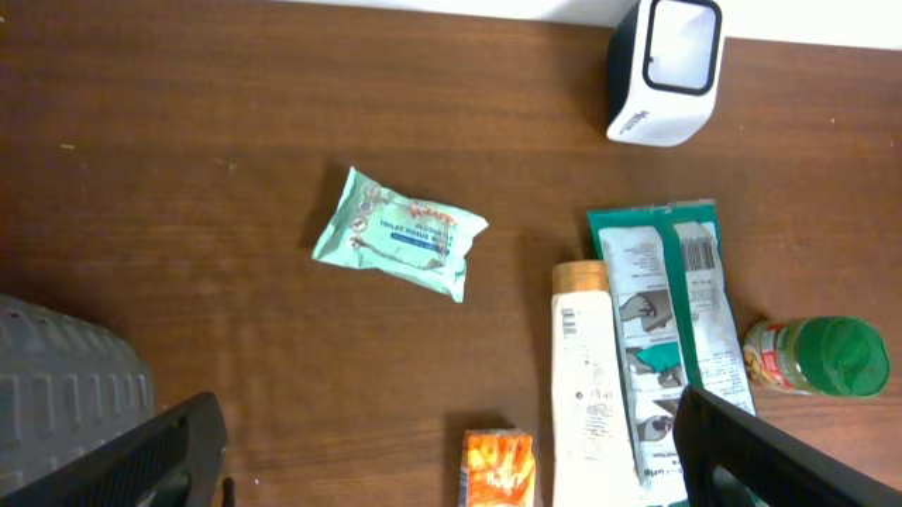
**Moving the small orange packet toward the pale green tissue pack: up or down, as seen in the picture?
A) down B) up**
B) up

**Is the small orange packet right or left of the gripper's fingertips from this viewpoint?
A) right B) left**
A) right

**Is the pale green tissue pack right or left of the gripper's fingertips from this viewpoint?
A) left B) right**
A) left

